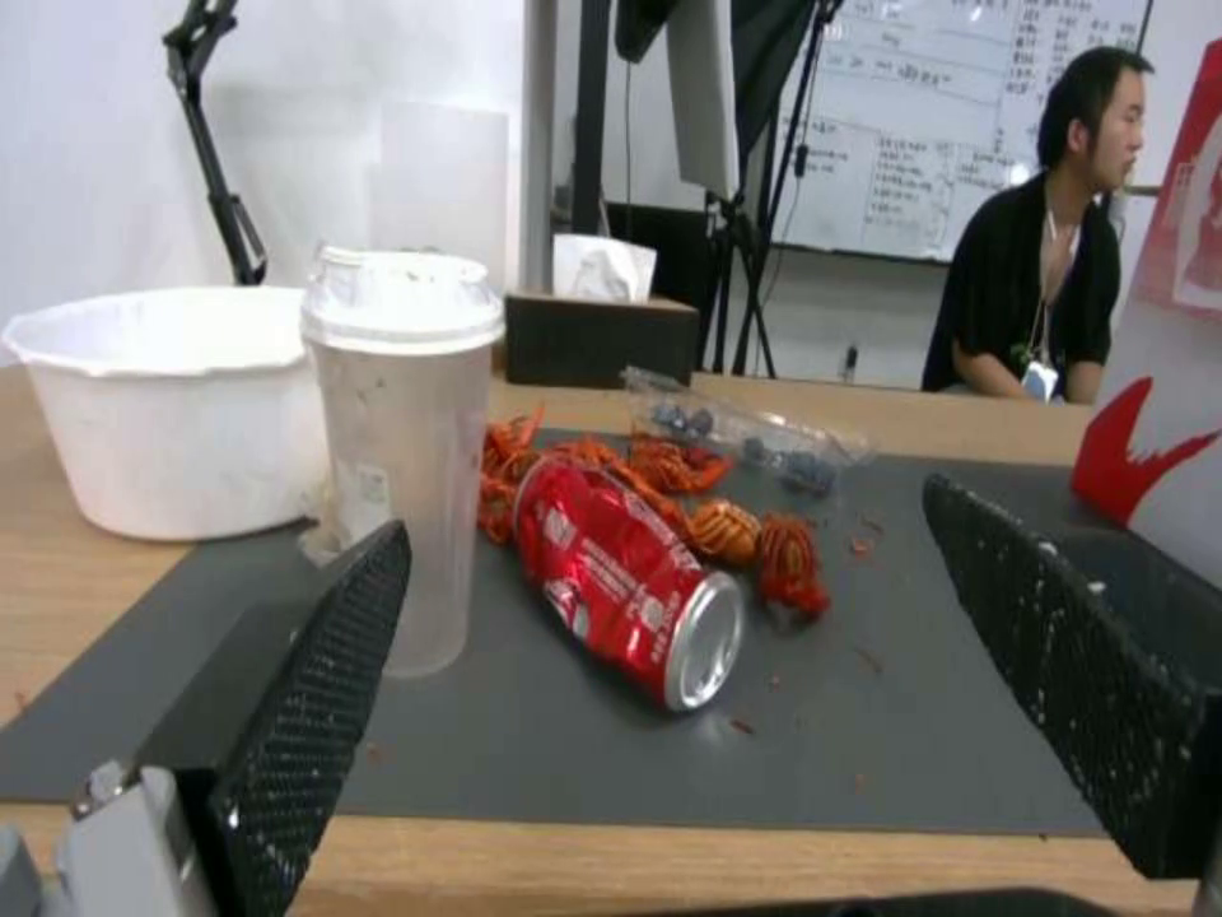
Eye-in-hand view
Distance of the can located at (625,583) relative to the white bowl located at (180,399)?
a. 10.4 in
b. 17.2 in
a
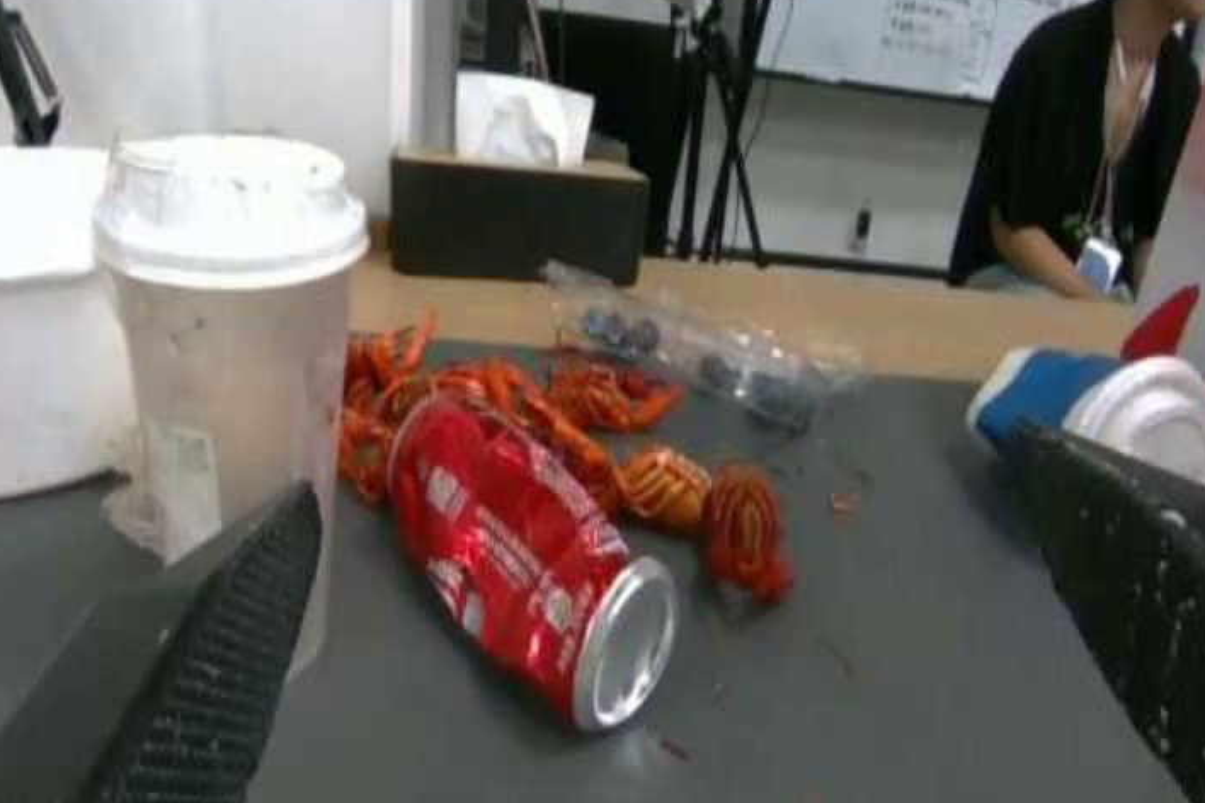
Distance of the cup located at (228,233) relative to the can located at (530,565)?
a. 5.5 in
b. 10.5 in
a
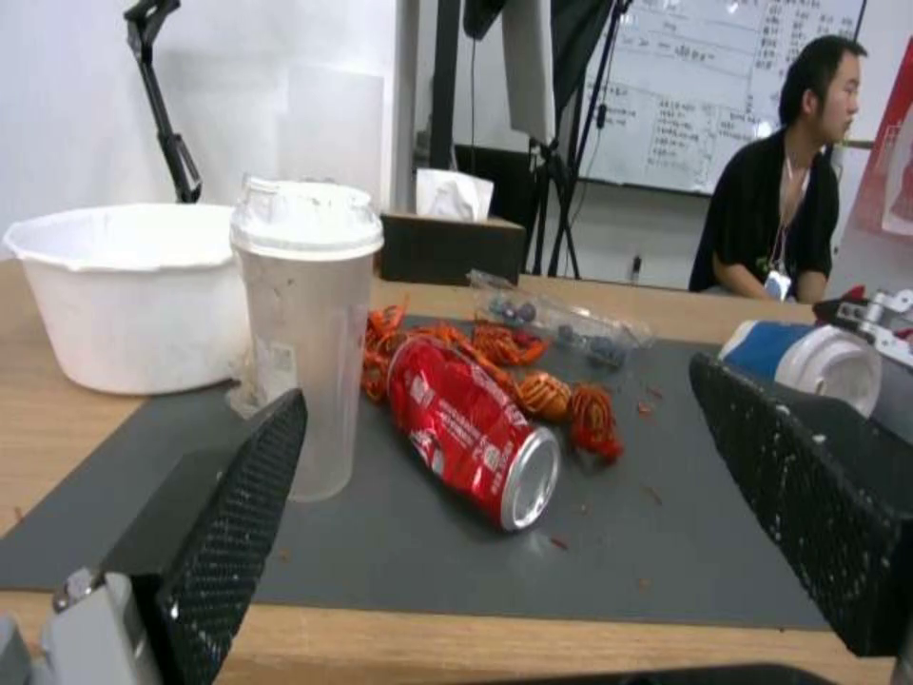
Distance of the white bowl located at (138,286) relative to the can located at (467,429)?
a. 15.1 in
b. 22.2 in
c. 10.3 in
c
